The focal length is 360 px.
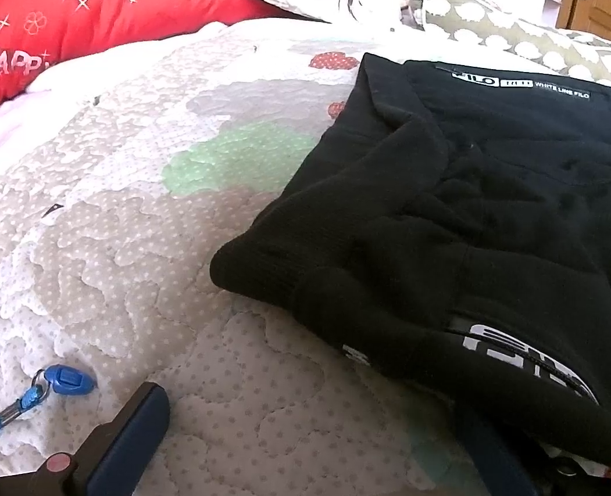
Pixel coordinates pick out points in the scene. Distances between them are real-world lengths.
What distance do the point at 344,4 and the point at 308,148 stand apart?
0.410 meters

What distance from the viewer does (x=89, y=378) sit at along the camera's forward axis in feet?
0.336

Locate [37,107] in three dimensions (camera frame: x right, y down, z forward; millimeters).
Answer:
(-339, -194, 340)

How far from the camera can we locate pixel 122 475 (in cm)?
6.7

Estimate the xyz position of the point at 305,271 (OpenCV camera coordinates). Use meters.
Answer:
(0.000, 0.007, 0.110)

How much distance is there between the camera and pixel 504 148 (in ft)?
0.602

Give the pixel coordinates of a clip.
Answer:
(69, 380)

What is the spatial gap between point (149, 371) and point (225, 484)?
0.046m

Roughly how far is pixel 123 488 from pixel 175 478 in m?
0.020

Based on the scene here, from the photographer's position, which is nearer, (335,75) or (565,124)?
(565,124)

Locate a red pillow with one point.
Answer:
(25,49)

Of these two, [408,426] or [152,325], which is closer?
[408,426]

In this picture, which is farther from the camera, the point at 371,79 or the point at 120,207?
the point at 371,79

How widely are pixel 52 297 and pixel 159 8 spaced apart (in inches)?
20.89

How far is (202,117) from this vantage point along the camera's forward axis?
0.785ft

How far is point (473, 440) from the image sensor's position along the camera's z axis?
0.078m

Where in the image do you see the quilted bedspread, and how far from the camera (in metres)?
[211,380], 0.104 metres

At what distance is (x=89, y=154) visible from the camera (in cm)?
21.5

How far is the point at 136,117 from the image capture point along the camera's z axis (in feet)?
0.826

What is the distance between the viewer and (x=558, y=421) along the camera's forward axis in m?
0.059
